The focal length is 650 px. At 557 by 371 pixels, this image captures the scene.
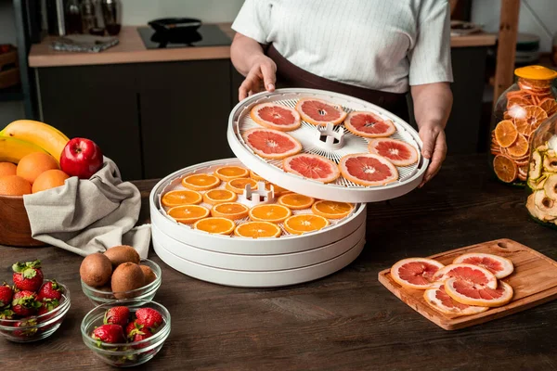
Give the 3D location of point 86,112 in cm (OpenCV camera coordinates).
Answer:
(-91, -34, 308)

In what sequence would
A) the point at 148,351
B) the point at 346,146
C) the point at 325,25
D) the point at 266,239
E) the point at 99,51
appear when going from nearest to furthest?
the point at 148,351
the point at 266,239
the point at 346,146
the point at 325,25
the point at 99,51

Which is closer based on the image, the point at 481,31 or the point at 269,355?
the point at 269,355

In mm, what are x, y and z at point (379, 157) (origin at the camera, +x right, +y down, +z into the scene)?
(222, -62, 1435)

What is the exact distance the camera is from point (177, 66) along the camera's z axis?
3.09m

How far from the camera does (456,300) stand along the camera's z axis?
1185mm

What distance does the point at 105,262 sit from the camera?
1.14 m

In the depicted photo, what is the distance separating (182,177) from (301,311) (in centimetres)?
49

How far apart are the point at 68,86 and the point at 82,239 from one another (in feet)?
5.88

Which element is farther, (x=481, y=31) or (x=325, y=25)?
(x=481, y=31)

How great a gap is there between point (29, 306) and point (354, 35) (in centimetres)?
112

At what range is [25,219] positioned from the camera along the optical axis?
4.55 ft

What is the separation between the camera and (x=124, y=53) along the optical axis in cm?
300

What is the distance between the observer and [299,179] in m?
1.31

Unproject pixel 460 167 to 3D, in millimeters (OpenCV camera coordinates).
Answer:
(530, -53, 1893)

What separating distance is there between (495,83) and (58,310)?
289cm

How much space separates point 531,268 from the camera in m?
1.32

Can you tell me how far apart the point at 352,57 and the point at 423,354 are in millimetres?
959

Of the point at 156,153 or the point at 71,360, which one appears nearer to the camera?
the point at 71,360

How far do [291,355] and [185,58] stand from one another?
2.24m

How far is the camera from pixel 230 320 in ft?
3.80

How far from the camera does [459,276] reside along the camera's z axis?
4.09ft

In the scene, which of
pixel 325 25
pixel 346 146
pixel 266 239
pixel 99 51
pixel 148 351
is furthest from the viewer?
pixel 99 51
